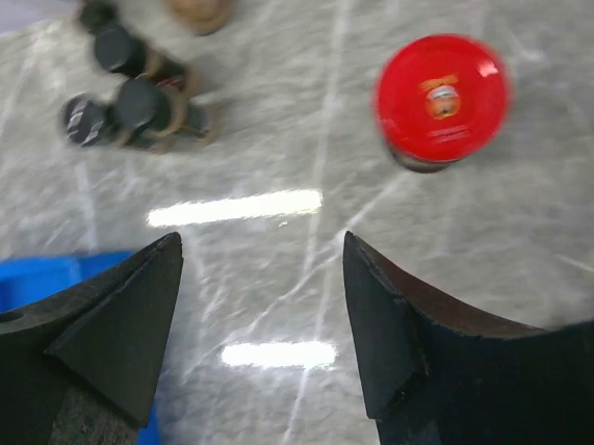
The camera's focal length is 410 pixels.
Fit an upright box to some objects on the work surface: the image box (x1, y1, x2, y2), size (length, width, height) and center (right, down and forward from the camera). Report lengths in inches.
- small bottle with black cap: [113, 76, 221, 145]; [1.5, 1.5, 4.2]; [-4.0, -3.4, 13.2] in

